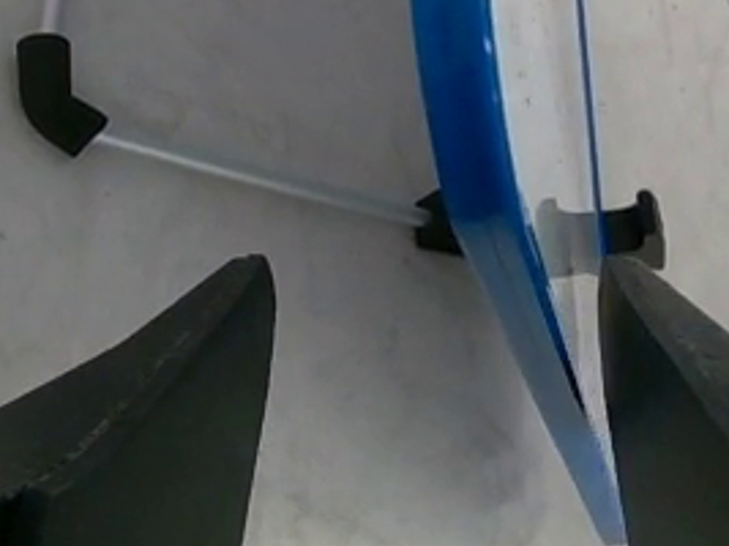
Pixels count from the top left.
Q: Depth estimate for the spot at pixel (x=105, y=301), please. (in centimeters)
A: Approximately 22 centimeters.
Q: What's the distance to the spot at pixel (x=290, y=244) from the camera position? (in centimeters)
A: Approximately 26 centimeters.
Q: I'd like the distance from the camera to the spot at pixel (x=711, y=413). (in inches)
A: Approximately 3 inches.
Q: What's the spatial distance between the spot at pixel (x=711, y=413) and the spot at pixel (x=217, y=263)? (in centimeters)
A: Approximately 17 centimeters.
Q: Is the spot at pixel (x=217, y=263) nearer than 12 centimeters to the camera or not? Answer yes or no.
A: No.
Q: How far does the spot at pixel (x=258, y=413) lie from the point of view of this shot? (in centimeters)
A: Approximately 14 centimeters.
